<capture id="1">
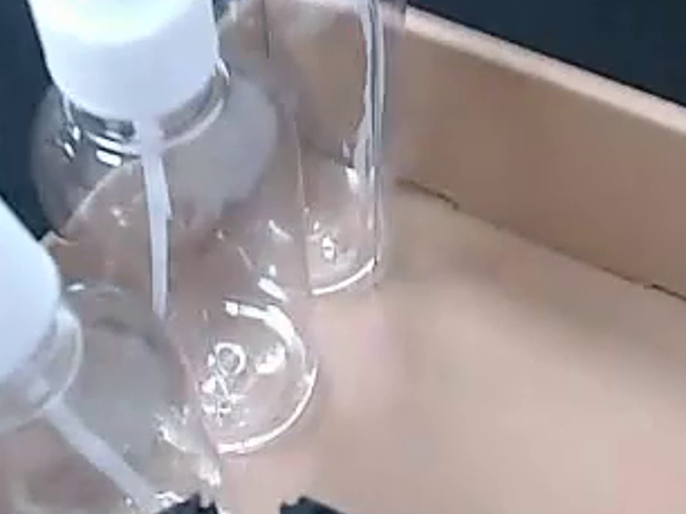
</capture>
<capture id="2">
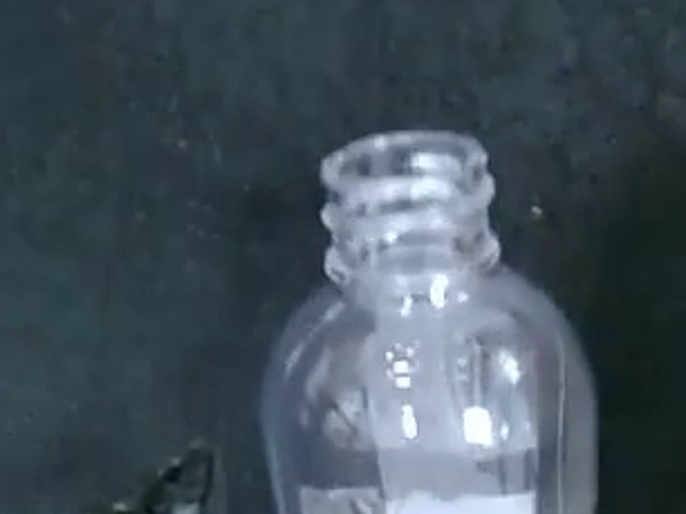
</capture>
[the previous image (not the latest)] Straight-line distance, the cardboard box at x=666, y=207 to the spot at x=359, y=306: 8.5 cm.
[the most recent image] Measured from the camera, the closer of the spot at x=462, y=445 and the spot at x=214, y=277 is the spot at x=462, y=445.
